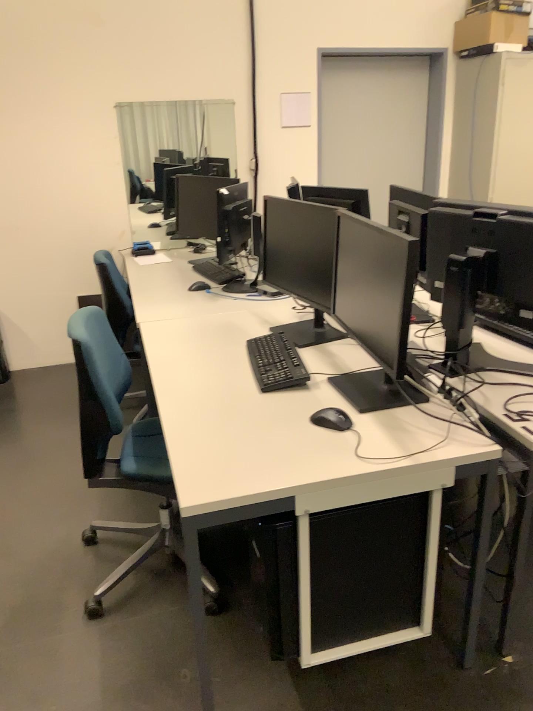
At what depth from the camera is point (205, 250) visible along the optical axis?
3859mm

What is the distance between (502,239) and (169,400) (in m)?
1.14

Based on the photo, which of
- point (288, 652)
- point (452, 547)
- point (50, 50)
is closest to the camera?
point (288, 652)

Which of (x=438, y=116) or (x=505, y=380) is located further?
(x=438, y=116)

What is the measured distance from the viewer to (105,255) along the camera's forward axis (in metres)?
3.40

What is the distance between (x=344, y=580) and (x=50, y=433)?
2.13 metres

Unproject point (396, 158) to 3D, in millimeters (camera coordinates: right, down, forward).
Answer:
(1006, -1447, 4516)

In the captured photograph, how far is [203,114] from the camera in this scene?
3.86 m

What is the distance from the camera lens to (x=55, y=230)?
12.6 ft

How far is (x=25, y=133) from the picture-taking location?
3.62 meters

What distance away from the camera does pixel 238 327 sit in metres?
2.45

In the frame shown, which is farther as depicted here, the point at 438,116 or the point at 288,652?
the point at 438,116

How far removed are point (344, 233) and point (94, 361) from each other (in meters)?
0.94

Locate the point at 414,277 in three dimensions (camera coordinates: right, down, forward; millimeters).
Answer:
(358, -169, 1427)

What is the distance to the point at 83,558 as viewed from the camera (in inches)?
86.7

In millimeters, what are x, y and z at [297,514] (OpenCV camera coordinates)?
(74, 390, 1387)

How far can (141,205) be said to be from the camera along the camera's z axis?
13.1 ft

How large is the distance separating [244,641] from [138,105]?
319 cm

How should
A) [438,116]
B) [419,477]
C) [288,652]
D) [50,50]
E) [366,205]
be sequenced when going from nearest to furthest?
1. [419,477]
2. [288,652]
3. [366,205]
4. [50,50]
5. [438,116]

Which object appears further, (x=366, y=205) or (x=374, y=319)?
(x=366, y=205)

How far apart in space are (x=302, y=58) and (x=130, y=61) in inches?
44.5

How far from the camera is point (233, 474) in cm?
140

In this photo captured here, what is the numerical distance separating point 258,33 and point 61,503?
309cm
